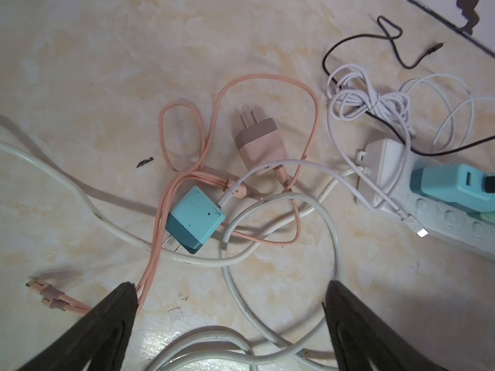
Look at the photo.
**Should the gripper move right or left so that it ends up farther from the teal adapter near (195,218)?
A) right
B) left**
A

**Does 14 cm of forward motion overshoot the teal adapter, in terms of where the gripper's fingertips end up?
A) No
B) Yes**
B

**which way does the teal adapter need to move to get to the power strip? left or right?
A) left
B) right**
B

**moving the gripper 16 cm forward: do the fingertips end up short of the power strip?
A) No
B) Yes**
A

